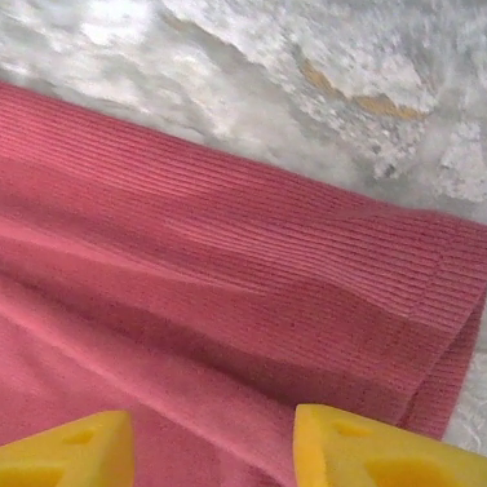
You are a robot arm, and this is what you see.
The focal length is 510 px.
### Exercise: find the lateral displacement from the fingertips to the ribbed cloth at pixel column 23, row 262.
Options: 0.060 m left | 0.060 m right
0.060 m left

### Compute the distance along the gripper's forward axis from the finger tips to the ribbed cloth at pixel column 23, row 262.
Options: 0.075 m | 0.113 m | 0.170 m
0.075 m

